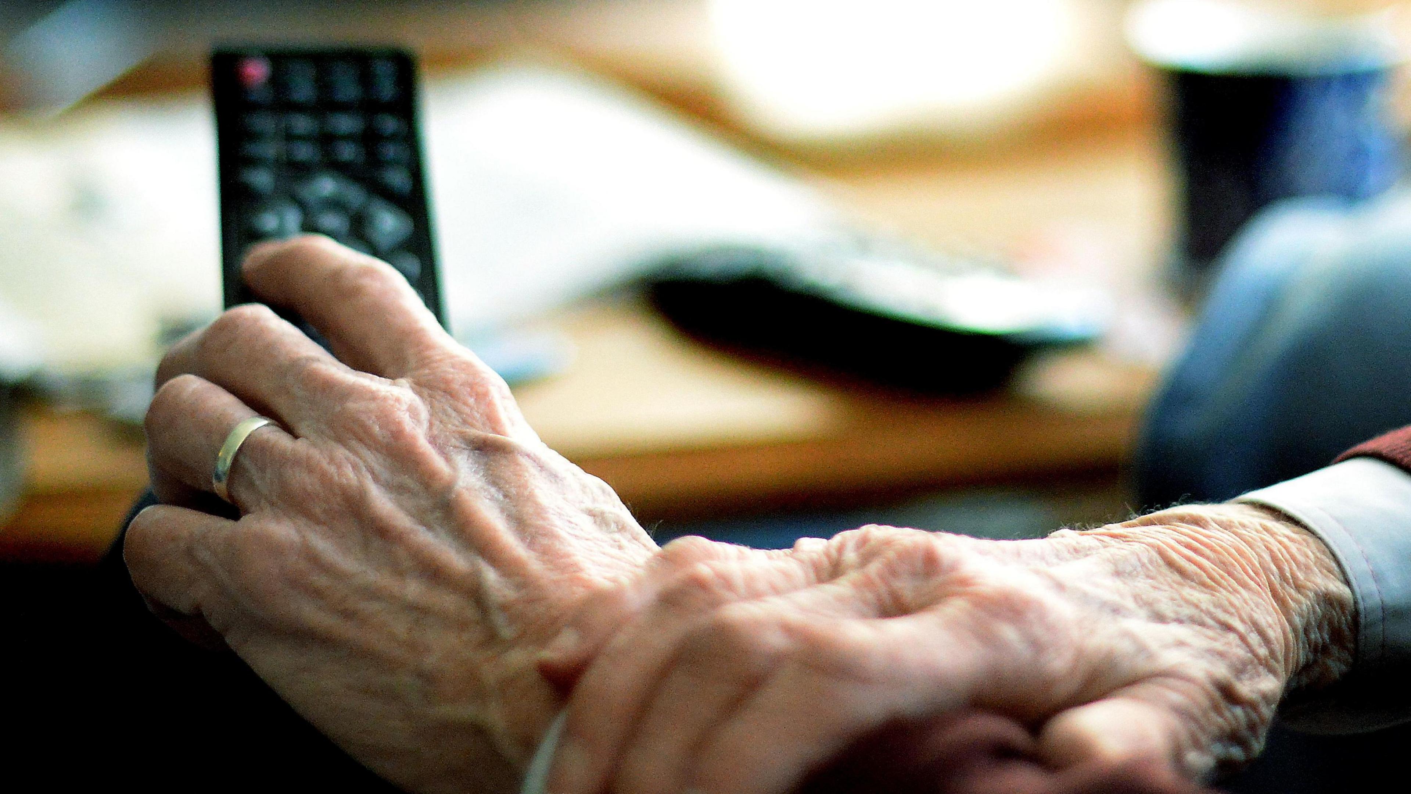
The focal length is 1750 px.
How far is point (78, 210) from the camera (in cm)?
64.0
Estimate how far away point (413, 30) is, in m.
0.877
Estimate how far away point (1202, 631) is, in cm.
35.9
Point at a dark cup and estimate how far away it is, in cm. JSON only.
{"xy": [1274, 146], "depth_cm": 64.1}
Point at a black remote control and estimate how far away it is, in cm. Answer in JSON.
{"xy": [320, 157], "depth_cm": 46.2}
